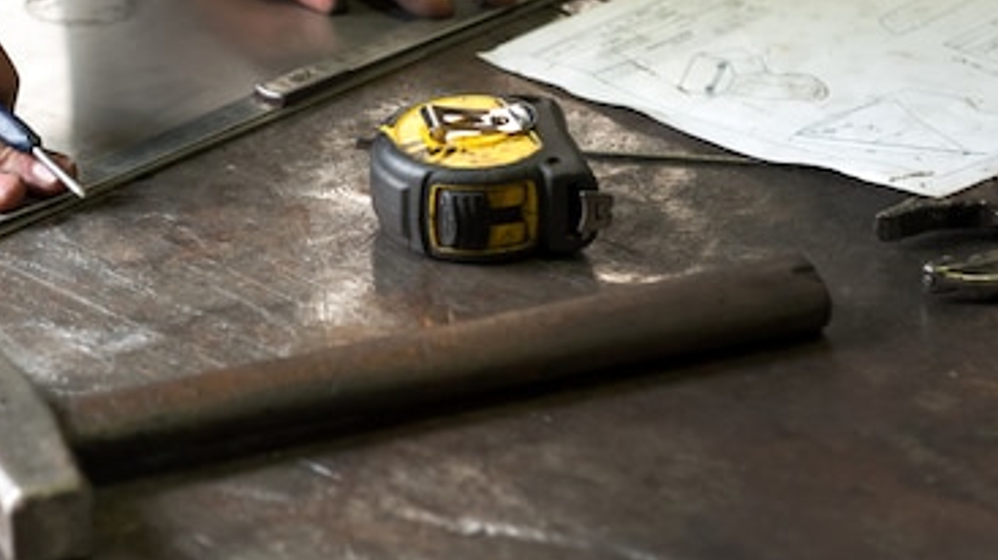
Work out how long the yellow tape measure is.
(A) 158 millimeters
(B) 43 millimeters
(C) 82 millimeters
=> C
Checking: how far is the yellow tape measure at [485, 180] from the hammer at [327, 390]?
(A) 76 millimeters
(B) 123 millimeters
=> B
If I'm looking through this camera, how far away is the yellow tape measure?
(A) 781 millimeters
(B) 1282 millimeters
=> B
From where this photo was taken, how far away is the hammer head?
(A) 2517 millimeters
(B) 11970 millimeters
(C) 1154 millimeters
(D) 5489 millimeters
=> C
